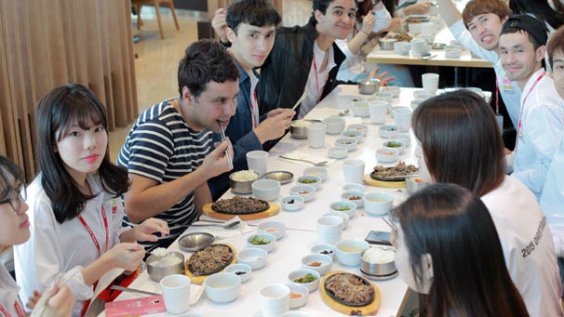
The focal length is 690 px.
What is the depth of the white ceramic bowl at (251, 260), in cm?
220.9
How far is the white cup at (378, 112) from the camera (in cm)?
357.8
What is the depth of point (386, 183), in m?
2.805
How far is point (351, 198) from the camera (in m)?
2.688
